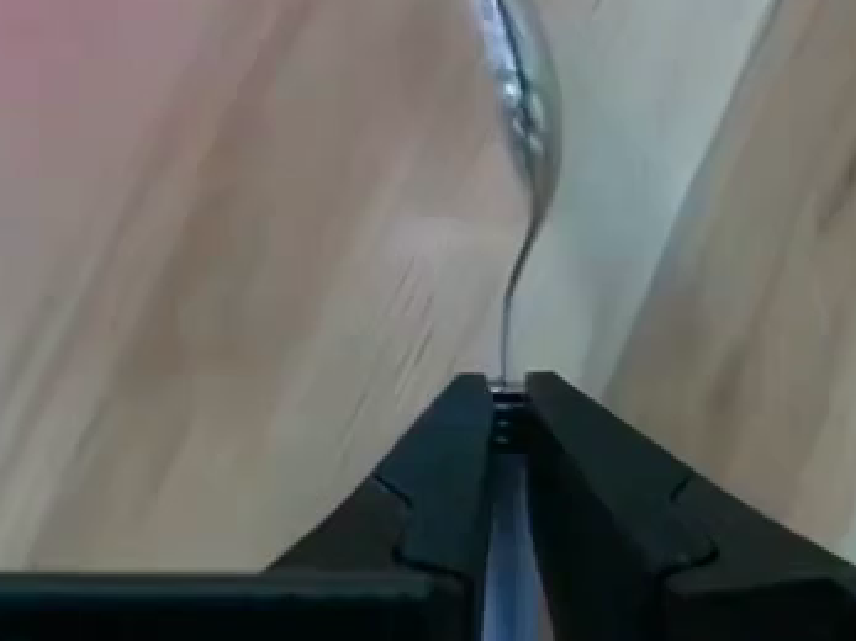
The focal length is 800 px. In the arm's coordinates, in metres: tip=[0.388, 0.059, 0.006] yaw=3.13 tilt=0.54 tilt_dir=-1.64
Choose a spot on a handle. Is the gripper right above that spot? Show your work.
Handle: pixel (506, 338)
Going straight down, the gripper lands at: (499, 416)
Gap right in the image ≈ 0.001 m
Gap up in the image ≈ 0.012 m
Image right, in the arm's axes = (cos(yaw), sin(yaw)) = (cos(3.13), sin(3.13)) = (-1.000, 0.012)
Image up, in the arm's axes = (-sin(yaw), cos(yaw)) = (-0.012, -1.000)
Move = gap right * image right + gap up * image up = 0.001 * (-1.000, 0.012) + 0.012 * (-0.012, -1.000) = (-0.001, -0.012) m
Goal = tip + move = (0.388, 0.059) + (-0.001, -0.012) = (0.387, 0.047) m
Distance to move = sqrt((-0.001)^2 + (-0.012)^2) = 0.012 m
Lined up (within 0.02 m)? 0.012 < 0.02, so yes
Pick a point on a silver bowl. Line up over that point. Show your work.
Silver bowl: pixel (514, 57)
Going straight down, the gripper lands at: (499, 416)
Gap right in the image ≈ 0.003 m
Gap up in the image ≈ 0.060 m
Image right, in the arm's axes = (cos(yaw), sin(yaw)) = (cos(3.13), sin(3.13)) = (-1.000, 0.012)
Image up, in the arm's axes = (-sin(yaw), cos(yaw)) = (-0.012, -1.000)
Move = gap right * image right + gap up * image up = 0.003 * (-1.000, 0.012) + 0.060 * (-0.012, -1.000) = (-0.004, -0.060) m
Goal = tip + move = (0.388, 0.059) + (-0.004, -0.060) = (0.384, -0.001) m
Distance to move = sqrt((-0.004)^2 + (-0.060)^2) = 0.060 m
Lined up before the move (within 0.02 m)? 0.060 >= 0.02, so no
